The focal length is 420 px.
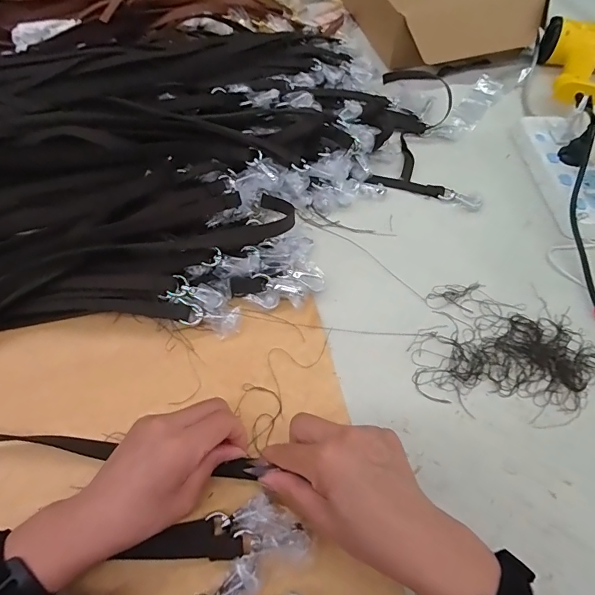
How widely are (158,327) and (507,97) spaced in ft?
2.029

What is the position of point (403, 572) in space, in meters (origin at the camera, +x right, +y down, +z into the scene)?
(0.063, 0.161, 0.254)

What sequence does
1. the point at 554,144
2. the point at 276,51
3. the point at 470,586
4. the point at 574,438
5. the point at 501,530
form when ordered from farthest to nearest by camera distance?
the point at 276,51, the point at 554,144, the point at 574,438, the point at 501,530, the point at 470,586

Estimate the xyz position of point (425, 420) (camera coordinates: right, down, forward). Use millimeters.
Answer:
(114, 108, 372)

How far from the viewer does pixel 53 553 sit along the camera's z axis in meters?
0.268

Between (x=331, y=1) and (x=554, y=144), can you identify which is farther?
(x=331, y=1)

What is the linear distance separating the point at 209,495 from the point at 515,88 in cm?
72.1

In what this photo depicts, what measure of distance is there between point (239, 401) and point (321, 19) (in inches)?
28.99

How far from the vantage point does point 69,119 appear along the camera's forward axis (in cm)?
49.7

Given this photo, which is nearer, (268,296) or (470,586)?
(470,586)

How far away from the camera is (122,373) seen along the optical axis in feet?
1.283

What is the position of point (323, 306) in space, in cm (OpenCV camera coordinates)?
(2.7, 0.8, 42.7)

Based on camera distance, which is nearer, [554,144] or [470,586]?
[470,586]

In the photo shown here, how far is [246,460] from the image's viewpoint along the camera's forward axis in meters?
0.348

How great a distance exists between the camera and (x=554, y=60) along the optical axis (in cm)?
65.4

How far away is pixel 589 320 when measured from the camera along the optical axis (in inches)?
16.61

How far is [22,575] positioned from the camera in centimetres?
26.0

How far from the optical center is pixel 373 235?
48.7cm

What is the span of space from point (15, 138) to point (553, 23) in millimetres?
818

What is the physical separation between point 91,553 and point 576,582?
33.6 cm

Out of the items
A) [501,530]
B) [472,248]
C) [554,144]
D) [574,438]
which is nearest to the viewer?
[501,530]

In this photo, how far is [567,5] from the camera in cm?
91.0

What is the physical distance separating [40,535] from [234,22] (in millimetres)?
713
